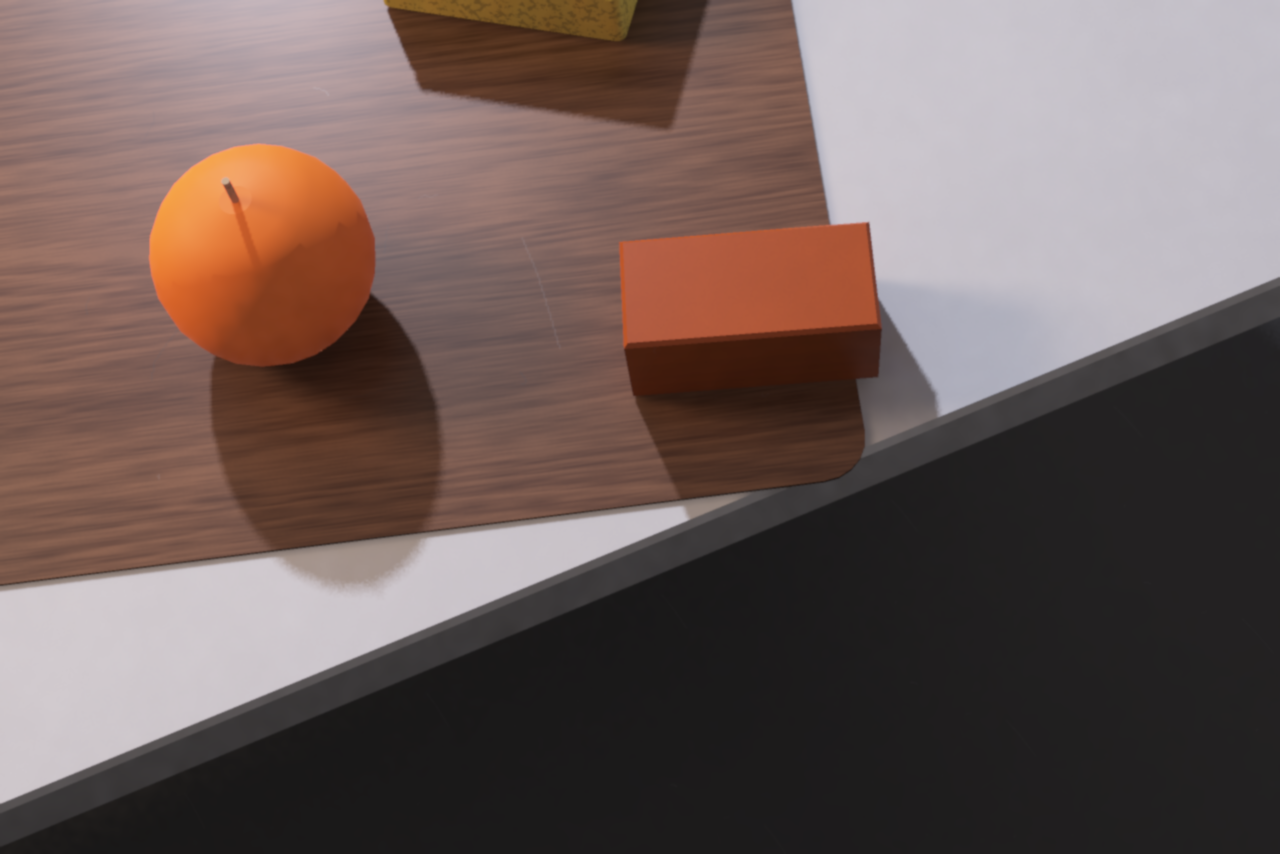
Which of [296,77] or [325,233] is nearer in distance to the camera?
[325,233]

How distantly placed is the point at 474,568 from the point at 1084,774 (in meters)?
0.861

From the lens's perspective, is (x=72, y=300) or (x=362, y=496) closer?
(x=362, y=496)

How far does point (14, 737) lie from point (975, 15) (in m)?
0.389

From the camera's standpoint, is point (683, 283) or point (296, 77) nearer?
point (683, 283)

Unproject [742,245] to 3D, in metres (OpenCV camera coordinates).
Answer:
(0.031, -0.055, 0.551)

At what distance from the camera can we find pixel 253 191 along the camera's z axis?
53.8cm

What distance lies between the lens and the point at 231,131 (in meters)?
0.627

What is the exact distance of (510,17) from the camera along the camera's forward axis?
2.068 ft

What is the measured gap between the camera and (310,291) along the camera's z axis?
0.540 metres

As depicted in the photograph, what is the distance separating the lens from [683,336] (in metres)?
0.539

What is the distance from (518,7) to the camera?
0.624m

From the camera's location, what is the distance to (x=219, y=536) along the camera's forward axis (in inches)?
22.04

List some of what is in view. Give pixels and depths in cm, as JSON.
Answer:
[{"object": "block", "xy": [750, 309], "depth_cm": 54.1}]

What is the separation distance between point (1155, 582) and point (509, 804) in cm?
50.6

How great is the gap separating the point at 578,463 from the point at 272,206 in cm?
12.0

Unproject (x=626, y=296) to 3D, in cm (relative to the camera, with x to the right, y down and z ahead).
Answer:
(-0.4, -3.9, 54.6)

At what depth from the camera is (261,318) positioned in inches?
21.22
